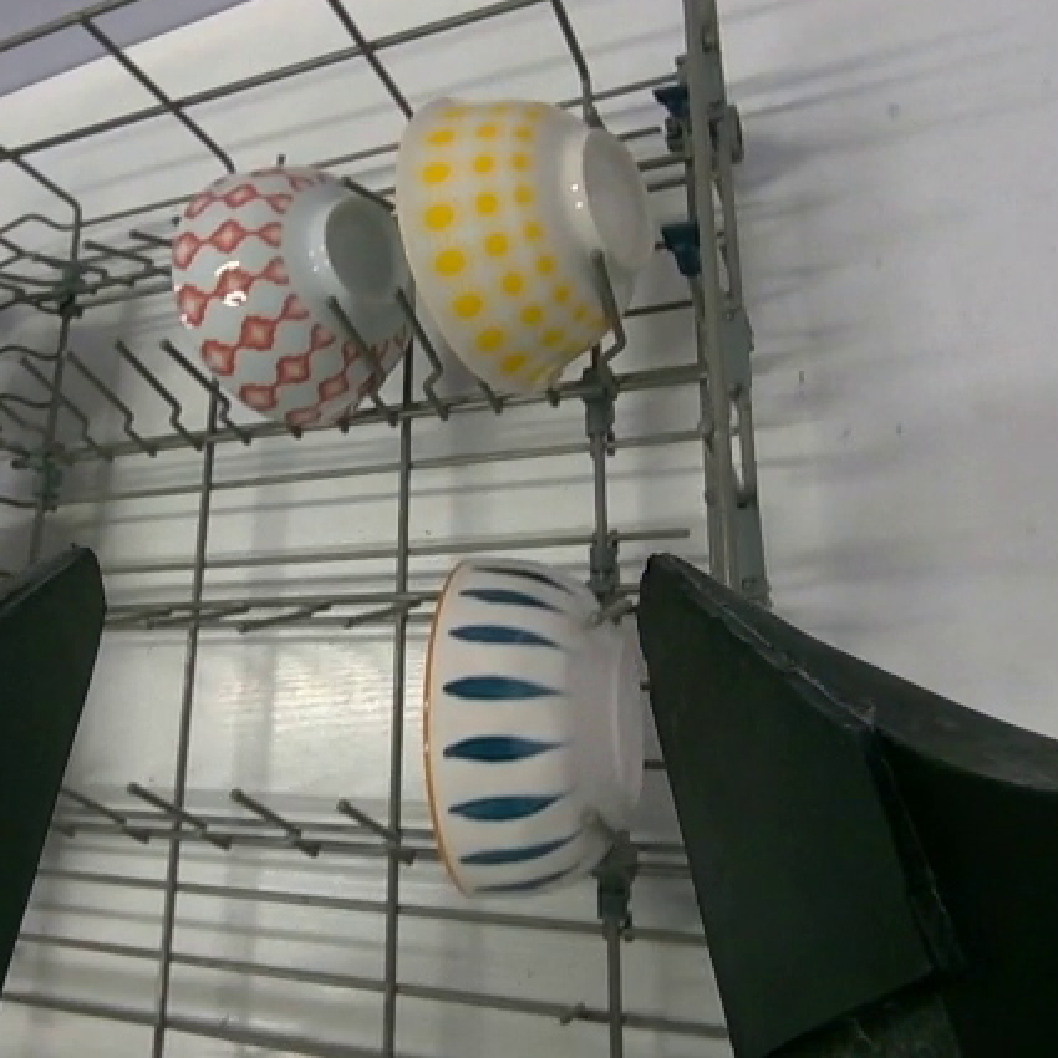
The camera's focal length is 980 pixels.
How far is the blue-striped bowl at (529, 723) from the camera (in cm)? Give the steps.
Real size ~ 10.0 cm
Edge pixels: (536, 563), (536, 889)
Size in the image = 889 - 563 = 326 px
Depth = focal length * real size / size in the image = 980 * 10.0 / 326 = 30.1 cm
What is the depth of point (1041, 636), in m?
0.35
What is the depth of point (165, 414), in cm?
54.5
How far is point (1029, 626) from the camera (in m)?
0.36
